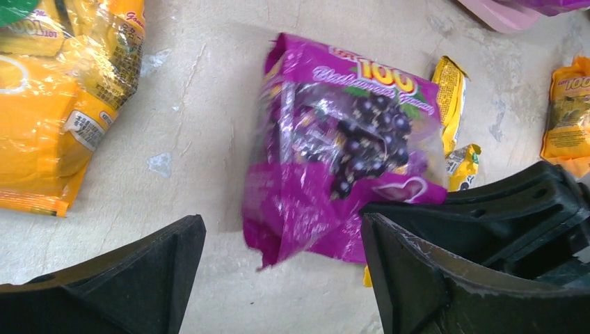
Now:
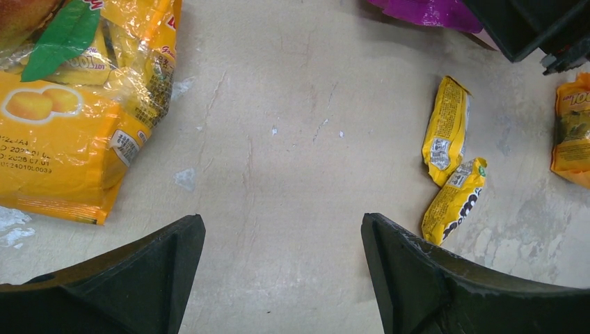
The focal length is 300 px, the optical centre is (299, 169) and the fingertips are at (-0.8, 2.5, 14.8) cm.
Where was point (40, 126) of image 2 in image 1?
out of view
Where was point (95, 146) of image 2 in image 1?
[46, 130]
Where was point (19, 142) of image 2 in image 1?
out of view
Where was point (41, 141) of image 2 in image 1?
out of view
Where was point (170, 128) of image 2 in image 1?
[141, 107]
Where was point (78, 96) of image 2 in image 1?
[23, 69]
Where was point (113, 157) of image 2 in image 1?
[71, 142]
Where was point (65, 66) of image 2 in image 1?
[5, 32]
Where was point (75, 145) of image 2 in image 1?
[21, 128]
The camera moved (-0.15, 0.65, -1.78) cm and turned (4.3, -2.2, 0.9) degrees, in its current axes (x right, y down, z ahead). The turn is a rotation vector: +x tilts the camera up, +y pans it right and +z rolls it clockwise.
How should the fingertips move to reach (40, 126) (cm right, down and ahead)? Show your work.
Same point in image 1: out of view, so can't triangulate
Depth by eye ≈ 15.2 cm
Right of the camera ≈ -13.3 cm
Down from the camera ≈ -2.3 cm
Offset = (right, down, depth) - fingertips = (-13.3, -2.3, 15.2) - (-0.8, 2.5, 14.8) = (-12.5, -4.8, 0.4) cm
Between the fingers? no
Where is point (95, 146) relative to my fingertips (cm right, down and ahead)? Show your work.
Same point in image 1: (46, 130)
Lens distortion: small
Corrected for the turn = (46, 130) rotated by (-4.3, 2.2, -0.9) degrees = (66, 157)
Disparity in x = 66 - 95 = -29 px
Pixels from centre = 66 - 299 = -233 px
Depth = (focal length · move right - pixels from centre · move ahead) / disparity = (300 · (-0.15) - (-233) · (-1.78)) / (-29) = (-45 - 414.74) / (-29) = -459.74 / (-29) = 15.9 cm
Right of the camera ≈ -11.0 cm
Down from the camera ≈ -1.3 cm
Offset = (right, down, depth) - fingertips = (-11.0, -1.3, 15.9) - (-0.8, 2.5, 14.8) = (-10.2, -3.8, 1.1) cm
Between the fingers? no
